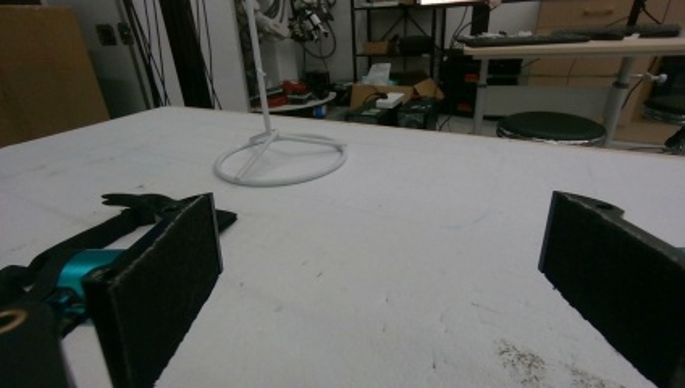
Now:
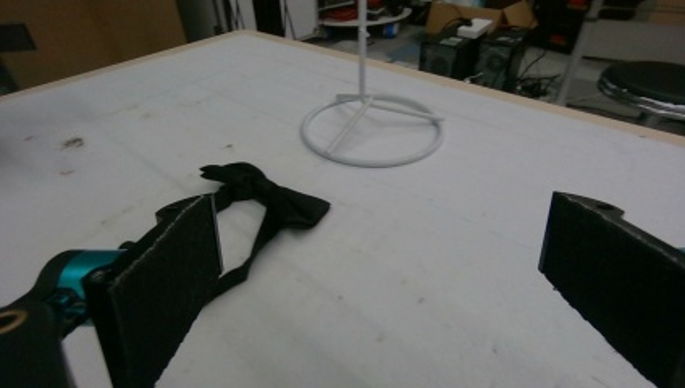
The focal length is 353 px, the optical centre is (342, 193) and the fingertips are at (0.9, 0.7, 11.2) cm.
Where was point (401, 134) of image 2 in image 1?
[308, 160]
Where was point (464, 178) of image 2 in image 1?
[364, 184]
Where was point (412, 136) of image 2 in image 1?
[318, 160]
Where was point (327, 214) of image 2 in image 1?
[234, 223]
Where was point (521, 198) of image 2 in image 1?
[415, 191]
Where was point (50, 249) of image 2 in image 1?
out of view
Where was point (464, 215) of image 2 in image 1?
[363, 209]
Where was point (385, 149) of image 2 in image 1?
[292, 171]
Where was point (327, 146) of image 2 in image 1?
[236, 174]
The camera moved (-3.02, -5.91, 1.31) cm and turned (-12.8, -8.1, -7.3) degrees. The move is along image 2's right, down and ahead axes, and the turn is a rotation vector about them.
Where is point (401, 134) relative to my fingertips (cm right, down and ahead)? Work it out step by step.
Same point in image 1: (308, 160)
Lens distortion: small
Corrected for the turn = (308, 160) rotated by (12.8, 8.1, 7.3) degrees = (368, 77)
Parallax in y = 77 - 134 = -57 px
Pixels from centre = 77 - 193 = -116 px
Depth = (focal length × move down - pixels from centre × move ahead) / parallax = (353 × (-5.91) - (-116) × 1.31) / (-57) = (-2086.23 - (-151.96)) / (-57) = -1934.27 / (-57) = 33.9 cm
Right of the camera = (x - centre x) × depth / focal length = (401 - 342) × 33.9 / 353 = 5.7 cm
Down from the camera = (y - centre y) × depth / focal length = (134 - 193) × 33.9 / 353 = -5.7 cm
From the fingertips = (right, down, depth) - fingertips = (5.7, -5.7, 33.9) - (0.9, 0.7, 11.2) = (4.8, -6.4, 22.7) cm
Is that point where the fingertips would close? no
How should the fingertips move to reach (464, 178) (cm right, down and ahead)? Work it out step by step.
Same point in image 1: (364, 184)
Lens distortion: small
Corrected for the turn = (364, 184) rotated by (12.8, 8.1, 7.3) degrees = (423, 109)
Parallax in y = 109 - 178 = -69 px
Pixels from centre = 109 - 193 = -84 px
Depth = (focal length × move down - pixels from centre × move ahead) / parallax = (353 × (-5.91) - (-84) × 1.31) / (-69) = (-2086.23 - (-110.04)) / (-69) = -1976.19 / (-69) = 28.6 cm
Right of the camera = (x - centre x) × depth / focal length = (464 - 342) × 28.6 / 353 = 9.9 cm
Down from the camera = (y - centre y) × depth / focal length = (178 - 193) × 28.6 / 353 = -1.2 cm
From the fingertips = (right, down, depth) - fingertips = (9.9, -1.2, 28.6) - (0.9, 0.7, 11.2) = (9.0, -1.9, 17.4) cm
Is that point where the fingertips would close? no
